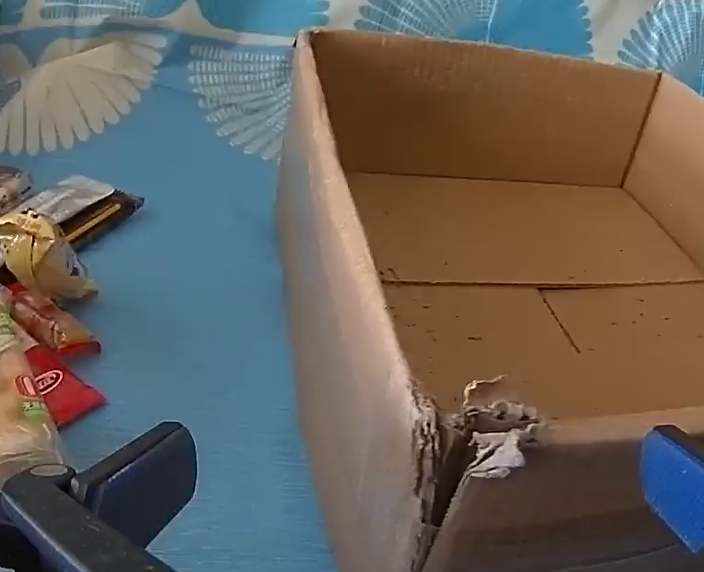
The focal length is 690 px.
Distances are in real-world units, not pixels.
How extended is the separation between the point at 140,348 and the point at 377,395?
0.688 ft

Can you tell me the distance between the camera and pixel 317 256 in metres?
0.252

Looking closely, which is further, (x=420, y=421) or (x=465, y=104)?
(x=465, y=104)

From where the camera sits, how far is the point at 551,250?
0.429 meters

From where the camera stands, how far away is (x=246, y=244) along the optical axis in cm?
44.0

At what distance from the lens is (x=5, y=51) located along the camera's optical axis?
0.538m

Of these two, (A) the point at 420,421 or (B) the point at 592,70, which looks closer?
(A) the point at 420,421

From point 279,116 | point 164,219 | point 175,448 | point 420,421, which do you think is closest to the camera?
point 175,448

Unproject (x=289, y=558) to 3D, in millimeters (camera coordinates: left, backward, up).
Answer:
(26, -253, -106)

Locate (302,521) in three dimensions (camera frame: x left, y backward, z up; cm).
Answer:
(2.2, -27.0, -9.6)

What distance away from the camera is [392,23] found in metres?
0.619

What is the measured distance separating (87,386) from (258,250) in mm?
161

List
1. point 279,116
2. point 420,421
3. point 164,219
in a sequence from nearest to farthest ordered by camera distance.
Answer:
point 420,421 < point 164,219 < point 279,116

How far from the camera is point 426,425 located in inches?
5.89

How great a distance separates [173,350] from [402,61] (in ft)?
0.767

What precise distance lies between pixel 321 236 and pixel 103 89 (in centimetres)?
37.3

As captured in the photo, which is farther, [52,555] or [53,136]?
[53,136]

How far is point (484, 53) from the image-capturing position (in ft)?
1.432

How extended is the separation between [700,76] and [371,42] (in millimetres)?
516

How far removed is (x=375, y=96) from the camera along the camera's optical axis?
0.446 m

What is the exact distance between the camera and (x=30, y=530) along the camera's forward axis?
0.080 m

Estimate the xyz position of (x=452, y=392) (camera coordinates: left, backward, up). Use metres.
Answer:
(-0.046, -0.314, -0.049)

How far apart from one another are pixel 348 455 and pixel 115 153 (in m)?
0.370
